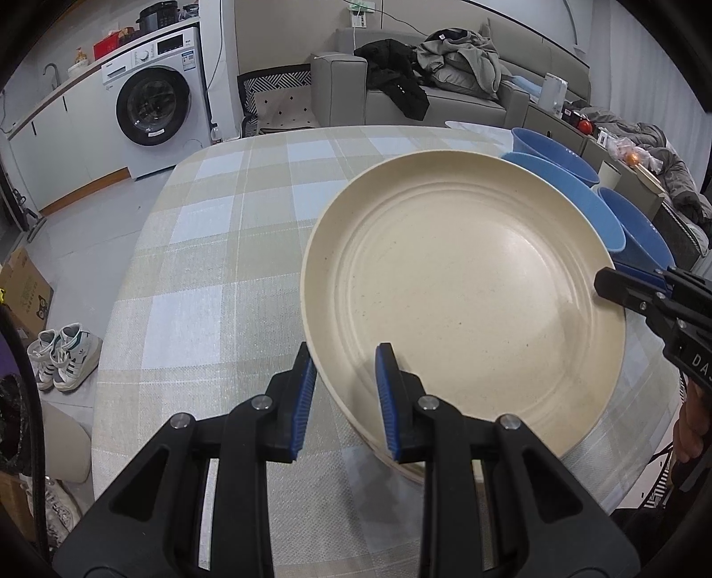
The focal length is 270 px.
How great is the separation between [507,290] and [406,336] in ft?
0.305

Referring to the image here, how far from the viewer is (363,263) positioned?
183mm

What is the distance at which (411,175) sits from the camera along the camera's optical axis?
0.663 ft

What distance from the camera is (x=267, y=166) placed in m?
0.487

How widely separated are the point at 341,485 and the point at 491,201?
0.264m

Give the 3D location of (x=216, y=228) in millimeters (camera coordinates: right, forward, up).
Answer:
(-189, 359, 85)

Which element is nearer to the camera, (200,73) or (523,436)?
(523,436)

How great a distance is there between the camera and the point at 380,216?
0.644ft

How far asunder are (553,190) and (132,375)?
0.441 meters

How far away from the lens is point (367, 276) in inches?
7.10

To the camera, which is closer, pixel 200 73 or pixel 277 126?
pixel 200 73

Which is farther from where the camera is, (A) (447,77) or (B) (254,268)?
(A) (447,77)

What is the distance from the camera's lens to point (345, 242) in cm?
18.2

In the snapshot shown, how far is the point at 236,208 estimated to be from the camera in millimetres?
391

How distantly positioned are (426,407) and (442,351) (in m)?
0.098

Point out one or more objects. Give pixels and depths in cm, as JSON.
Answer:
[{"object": "large cream plate", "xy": [463, 294], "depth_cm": 18.4}, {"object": "checked tablecloth", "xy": [214, 249], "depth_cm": 33.1}]

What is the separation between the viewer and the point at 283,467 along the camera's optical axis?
0.177m

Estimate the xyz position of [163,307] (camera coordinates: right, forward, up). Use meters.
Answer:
(-0.214, 0.268, -0.024)
